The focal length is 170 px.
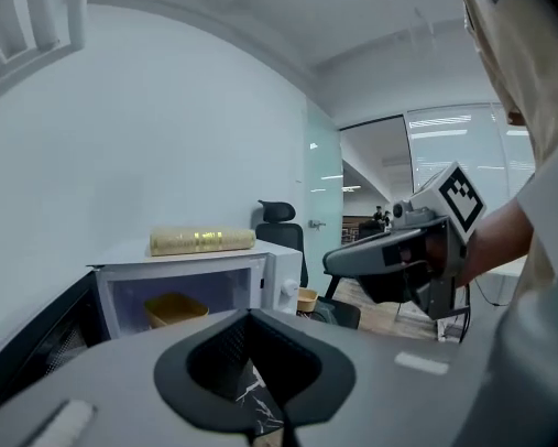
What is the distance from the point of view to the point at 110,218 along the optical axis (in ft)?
1.71

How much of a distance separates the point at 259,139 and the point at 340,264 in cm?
123.7

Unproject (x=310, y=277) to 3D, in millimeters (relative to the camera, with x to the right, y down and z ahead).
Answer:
(340, 561, 1680)

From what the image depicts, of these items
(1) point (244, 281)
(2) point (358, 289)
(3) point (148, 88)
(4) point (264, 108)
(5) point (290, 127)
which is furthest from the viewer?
(2) point (358, 289)

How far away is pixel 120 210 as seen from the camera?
0.55 meters

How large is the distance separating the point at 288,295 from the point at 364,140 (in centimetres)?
373.2

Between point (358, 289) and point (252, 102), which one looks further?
point (358, 289)

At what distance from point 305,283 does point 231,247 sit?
1063 millimetres

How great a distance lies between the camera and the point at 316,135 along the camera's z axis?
1.77m

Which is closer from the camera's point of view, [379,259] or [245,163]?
[379,259]

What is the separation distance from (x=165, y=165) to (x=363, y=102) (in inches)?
98.74

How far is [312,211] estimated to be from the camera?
1.67m

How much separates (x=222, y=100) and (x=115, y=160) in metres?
0.78

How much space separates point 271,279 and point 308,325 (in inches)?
11.16

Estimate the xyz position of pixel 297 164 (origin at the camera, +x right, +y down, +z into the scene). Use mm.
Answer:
(183, -553, 1532)

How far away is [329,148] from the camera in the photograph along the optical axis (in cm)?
197.7

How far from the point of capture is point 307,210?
1612mm

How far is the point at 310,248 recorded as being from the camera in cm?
165.2

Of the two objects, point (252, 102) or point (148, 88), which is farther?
point (252, 102)

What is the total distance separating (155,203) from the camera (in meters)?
0.68

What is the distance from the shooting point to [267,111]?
4.101 ft

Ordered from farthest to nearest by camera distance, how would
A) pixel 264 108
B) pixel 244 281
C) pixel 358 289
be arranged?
1. pixel 358 289
2. pixel 264 108
3. pixel 244 281

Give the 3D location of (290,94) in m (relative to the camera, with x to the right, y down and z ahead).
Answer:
(0.153, -1.321, 1.479)
